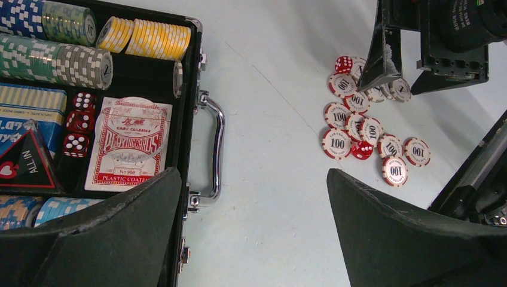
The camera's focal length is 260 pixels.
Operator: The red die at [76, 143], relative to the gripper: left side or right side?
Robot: left
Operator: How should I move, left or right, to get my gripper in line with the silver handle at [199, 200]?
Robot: left
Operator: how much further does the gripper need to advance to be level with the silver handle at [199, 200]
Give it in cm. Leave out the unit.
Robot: 3.9
